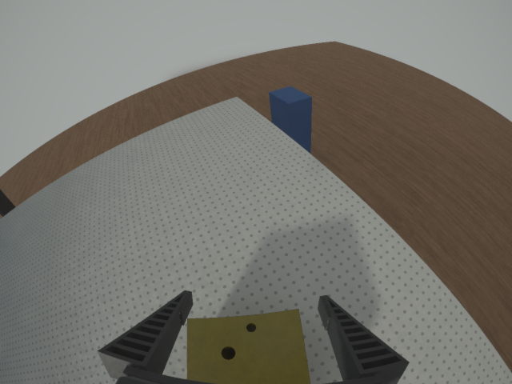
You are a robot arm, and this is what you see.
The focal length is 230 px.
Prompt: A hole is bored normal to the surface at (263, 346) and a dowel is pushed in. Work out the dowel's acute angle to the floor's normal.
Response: 0°

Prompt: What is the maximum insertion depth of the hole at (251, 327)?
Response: 1.4 cm

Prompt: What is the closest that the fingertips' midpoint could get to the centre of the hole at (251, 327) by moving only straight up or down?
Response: 1.5 cm

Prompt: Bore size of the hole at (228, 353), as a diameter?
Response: 1.2 cm

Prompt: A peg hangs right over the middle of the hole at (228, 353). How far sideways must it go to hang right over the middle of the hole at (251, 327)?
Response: 3.0 cm

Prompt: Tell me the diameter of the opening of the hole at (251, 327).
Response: 0.8 cm

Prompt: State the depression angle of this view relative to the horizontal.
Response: 46°

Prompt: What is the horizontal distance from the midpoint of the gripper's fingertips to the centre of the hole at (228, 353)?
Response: 4.5 cm

